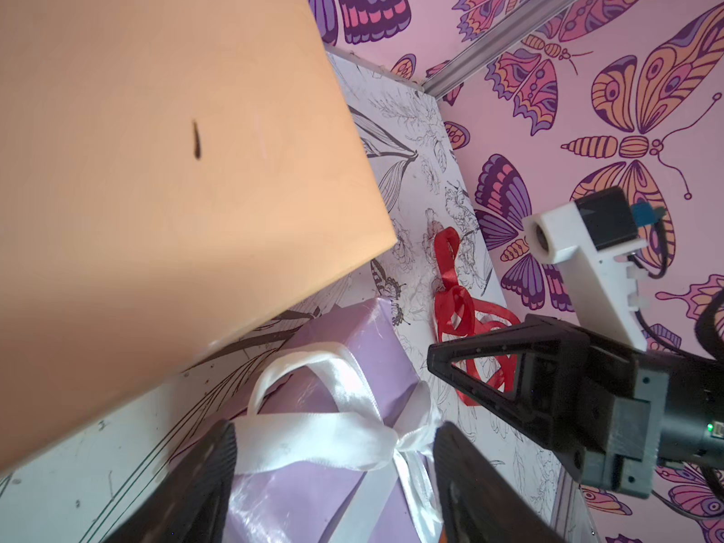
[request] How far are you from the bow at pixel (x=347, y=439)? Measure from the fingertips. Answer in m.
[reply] 0.048 m.
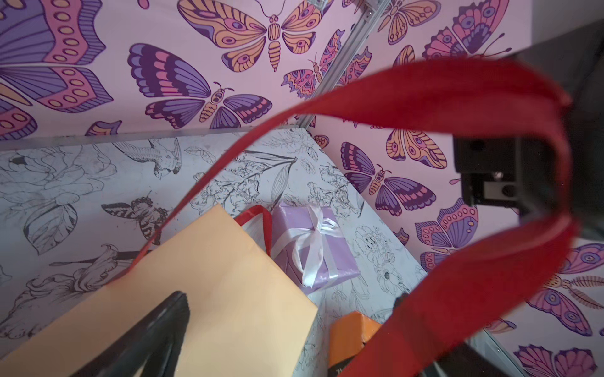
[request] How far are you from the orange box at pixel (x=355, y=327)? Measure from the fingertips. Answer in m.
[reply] 0.282 m.
